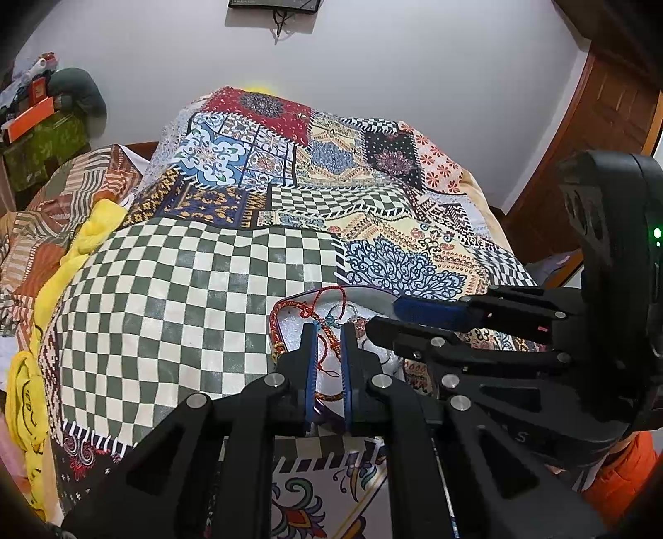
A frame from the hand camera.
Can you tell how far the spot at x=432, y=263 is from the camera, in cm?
It's roughly 26.4 cm from the lens.

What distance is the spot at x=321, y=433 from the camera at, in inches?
5.4 in, roughly.

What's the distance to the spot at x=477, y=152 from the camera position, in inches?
Estimated at 56.5 in.

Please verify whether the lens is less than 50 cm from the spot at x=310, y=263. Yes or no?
yes

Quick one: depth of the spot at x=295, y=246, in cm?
About 21.4 cm.

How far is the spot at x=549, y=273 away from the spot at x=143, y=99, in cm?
Best guess: 247.6 cm.

